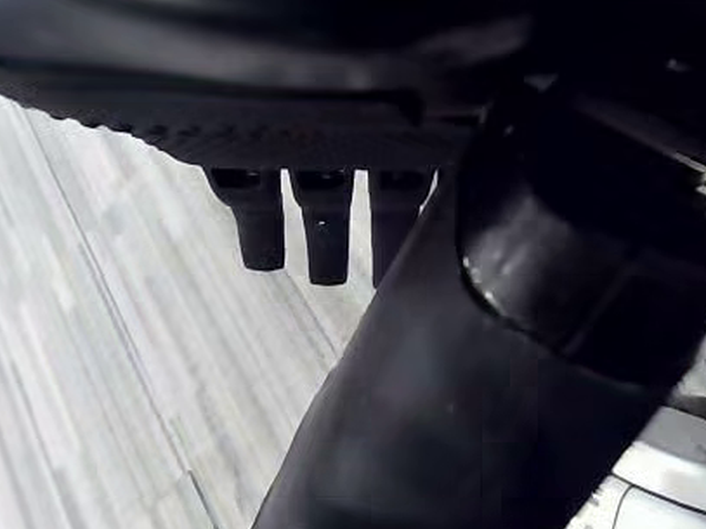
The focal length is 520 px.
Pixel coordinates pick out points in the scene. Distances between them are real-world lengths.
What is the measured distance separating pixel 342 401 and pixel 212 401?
2.701 feet

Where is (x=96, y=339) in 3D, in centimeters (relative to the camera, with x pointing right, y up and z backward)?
(-46.2, -13.7, -99.2)

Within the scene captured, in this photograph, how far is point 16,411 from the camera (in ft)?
3.542

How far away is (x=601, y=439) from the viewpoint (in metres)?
0.067

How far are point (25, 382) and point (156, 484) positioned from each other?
1.270 feet

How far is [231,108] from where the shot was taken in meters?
0.063

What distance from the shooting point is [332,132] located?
0.067 m

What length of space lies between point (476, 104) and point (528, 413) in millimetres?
40

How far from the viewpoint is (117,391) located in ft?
3.133

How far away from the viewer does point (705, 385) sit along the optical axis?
0.492m

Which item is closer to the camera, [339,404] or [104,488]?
[339,404]

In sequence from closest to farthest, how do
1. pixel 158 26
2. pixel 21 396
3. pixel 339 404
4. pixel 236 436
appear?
pixel 158 26 < pixel 339 404 < pixel 236 436 < pixel 21 396

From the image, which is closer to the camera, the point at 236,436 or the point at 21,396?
the point at 236,436

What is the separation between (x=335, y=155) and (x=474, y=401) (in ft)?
0.127

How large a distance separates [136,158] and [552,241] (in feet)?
3.359

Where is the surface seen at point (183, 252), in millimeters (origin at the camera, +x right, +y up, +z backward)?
(-284, 19, -908)

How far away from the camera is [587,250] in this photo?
5.8 cm

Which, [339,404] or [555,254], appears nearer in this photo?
[555,254]

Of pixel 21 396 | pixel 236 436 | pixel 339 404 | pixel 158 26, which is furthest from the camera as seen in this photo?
pixel 21 396

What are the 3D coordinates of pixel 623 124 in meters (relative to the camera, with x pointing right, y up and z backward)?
(0.033, 0.017, -0.061)

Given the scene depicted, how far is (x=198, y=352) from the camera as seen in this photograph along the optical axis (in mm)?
874

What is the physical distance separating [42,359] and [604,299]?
1.190 m

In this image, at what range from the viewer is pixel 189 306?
892 mm
